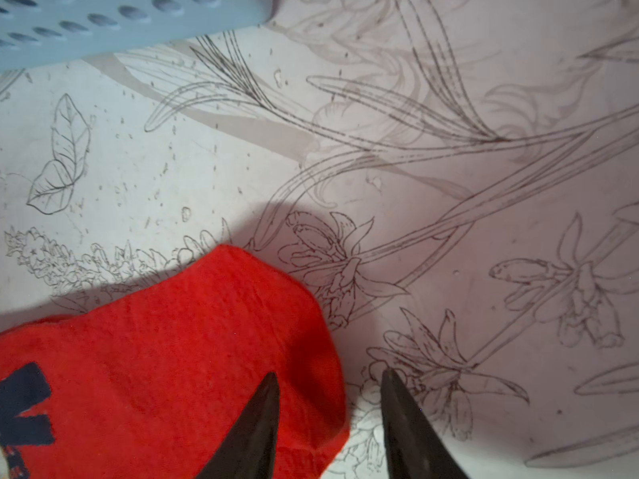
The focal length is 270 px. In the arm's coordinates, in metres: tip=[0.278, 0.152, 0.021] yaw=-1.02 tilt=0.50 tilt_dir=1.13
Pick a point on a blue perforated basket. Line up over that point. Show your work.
Blue perforated basket: at (23, 20)
Spot straight below the gripper: (338, 373)
Offset right in the picture ≈ -0.112 m
Offset up in the picture ≈ 0.124 m
Picture right, in the arm's axes = (cos(yaw), sin(yaw)) = (cos(-1.02), sin(-1.02)) = (0.523, -0.852)
Picture up, in the arm's axes = (-sin(yaw), cos(yaw)) = (0.852, 0.523)
Move = offset right * picture right + offset up * picture up = -0.112 * (0.523, -0.852) + 0.124 * (0.852, 0.523) = (0.047, 0.160) m
New position = tip + move = (0.278, 0.152) + (0.047, 0.160) = (0.325, 0.312) m
Distance to move = sqrt(0.047^2 + 0.160^2) = 0.167 m
Lined up before moving (within 0.02 m)? 0.167 >= 0.02, so no
